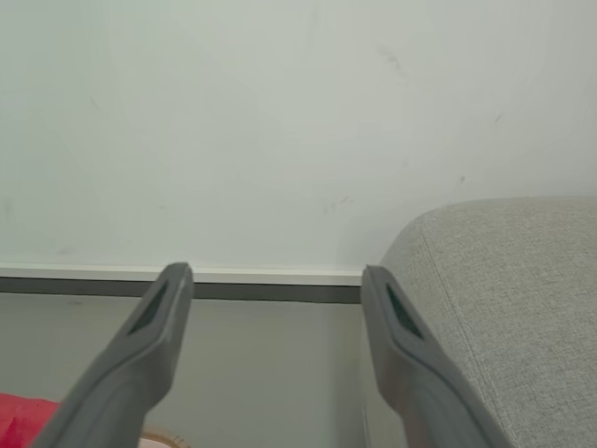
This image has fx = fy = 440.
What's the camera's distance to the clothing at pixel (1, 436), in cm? 41
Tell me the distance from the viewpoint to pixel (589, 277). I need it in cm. 30
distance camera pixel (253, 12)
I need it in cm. 58
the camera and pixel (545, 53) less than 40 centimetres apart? no
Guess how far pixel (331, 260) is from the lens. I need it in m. 0.77
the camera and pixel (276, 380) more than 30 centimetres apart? yes
